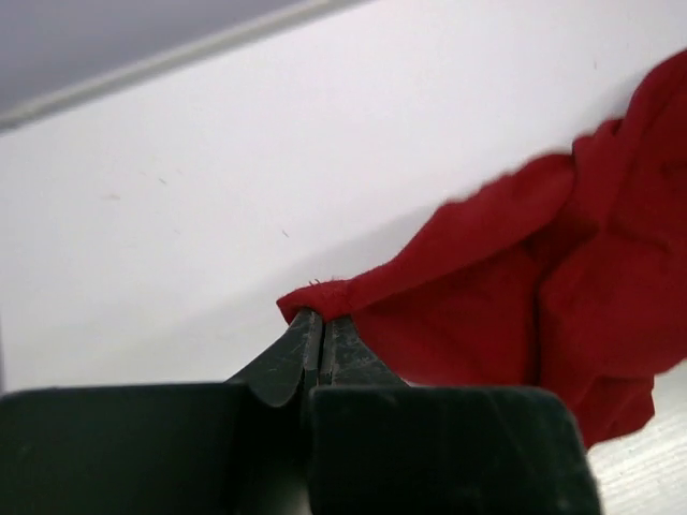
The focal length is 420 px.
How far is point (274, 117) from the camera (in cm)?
44.0
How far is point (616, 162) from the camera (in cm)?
35.2
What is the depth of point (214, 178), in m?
0.420
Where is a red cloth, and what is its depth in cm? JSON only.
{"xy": [544, 281], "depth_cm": 33.6}
